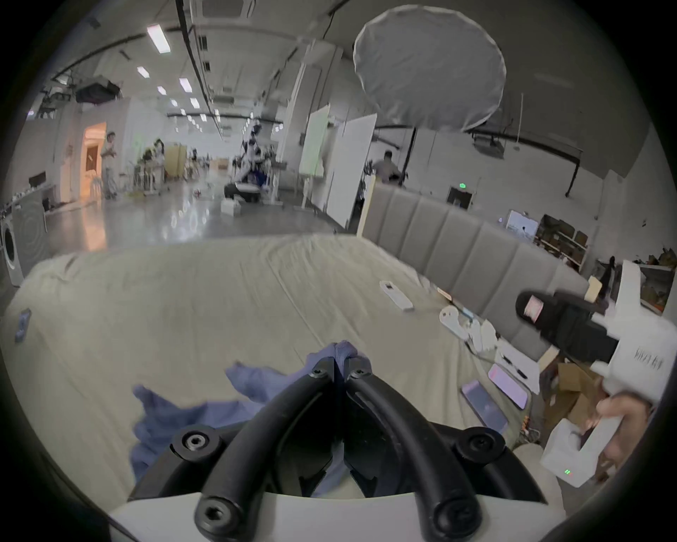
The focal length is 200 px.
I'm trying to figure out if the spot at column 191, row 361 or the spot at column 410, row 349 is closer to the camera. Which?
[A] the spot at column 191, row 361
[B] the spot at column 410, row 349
A
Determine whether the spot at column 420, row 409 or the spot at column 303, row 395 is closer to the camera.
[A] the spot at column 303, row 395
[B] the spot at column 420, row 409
A
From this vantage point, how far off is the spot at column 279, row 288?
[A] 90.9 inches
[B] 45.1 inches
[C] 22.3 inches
C
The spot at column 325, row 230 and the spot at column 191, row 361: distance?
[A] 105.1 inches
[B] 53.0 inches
A
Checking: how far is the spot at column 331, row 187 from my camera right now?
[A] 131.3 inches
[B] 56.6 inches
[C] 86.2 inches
A
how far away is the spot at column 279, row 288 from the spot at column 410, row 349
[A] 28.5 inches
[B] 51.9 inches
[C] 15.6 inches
C
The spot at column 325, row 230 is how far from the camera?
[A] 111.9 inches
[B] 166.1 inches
A
